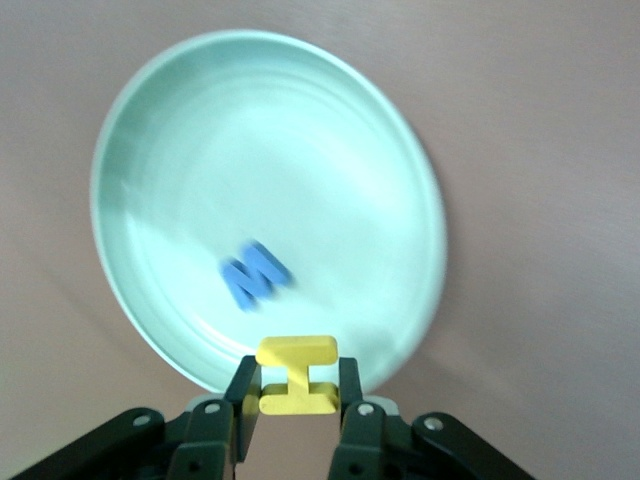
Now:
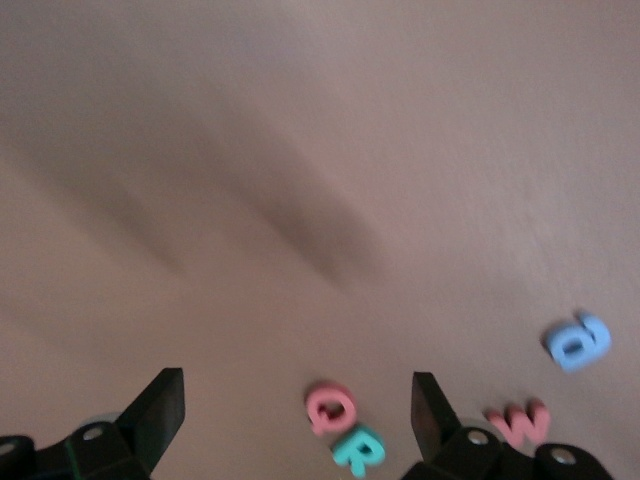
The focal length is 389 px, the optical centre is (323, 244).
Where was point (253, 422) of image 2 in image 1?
out of view
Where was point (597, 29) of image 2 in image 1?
out of view
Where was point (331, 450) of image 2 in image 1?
out of view
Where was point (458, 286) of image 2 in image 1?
out of view
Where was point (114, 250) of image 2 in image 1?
out of view
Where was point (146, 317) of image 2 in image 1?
out of view
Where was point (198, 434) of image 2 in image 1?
out of view
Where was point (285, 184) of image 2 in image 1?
out of view
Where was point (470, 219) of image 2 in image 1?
out of view
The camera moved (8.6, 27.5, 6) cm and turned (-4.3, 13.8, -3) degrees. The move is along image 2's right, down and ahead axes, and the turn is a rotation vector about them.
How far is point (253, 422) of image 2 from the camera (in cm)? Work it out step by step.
Match in image 1: out of view, so can't triangulate
Depth by eye: about 27.4 cm
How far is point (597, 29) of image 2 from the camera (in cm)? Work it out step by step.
Match in image 1: out of view, so can't triangulate
Depth by eye: about 18.1 cm
